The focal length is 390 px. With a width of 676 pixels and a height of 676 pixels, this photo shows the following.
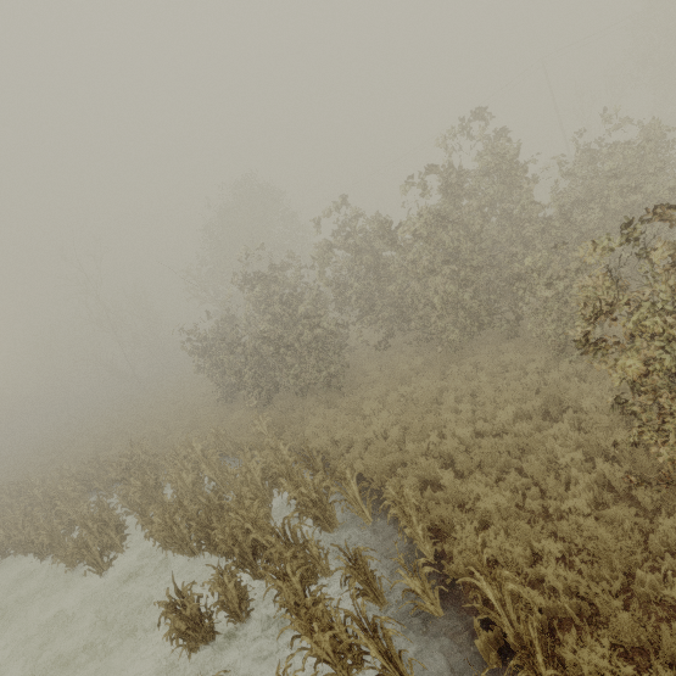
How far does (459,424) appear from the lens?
10237mm

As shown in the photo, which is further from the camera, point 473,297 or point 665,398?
point 473,297

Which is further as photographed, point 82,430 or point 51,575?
point 82,430

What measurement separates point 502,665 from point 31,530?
673 inches

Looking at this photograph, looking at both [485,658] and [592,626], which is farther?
[485,658]

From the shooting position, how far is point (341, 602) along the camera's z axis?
25.4 ft

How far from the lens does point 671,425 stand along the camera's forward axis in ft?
19.2

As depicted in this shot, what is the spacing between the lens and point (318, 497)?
9264 millimetres

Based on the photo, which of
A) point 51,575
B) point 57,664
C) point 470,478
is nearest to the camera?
point 470,478

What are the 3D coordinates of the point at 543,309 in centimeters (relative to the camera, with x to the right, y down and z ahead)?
(580, -82, 1123)

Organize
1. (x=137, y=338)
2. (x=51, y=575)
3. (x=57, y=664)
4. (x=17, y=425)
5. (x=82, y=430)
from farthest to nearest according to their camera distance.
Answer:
(x=17, y=425)
(x=137, y=338)
(x=82, y=430)
(x=51, y=575)
(x=57, y=664)

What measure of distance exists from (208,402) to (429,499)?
60.6ft

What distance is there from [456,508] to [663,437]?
3.60 meters

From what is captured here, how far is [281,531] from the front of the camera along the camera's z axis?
801 cm

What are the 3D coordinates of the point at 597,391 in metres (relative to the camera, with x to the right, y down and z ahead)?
(6.02, 1.23, 9.34)

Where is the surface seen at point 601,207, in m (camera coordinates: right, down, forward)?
(8.65, -4.33, 13.04)

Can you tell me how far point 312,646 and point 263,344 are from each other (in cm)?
1262

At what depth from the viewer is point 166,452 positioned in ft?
62.2

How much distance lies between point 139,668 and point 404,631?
638cm

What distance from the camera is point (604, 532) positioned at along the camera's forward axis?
19.2ft

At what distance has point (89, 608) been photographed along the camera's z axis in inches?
451
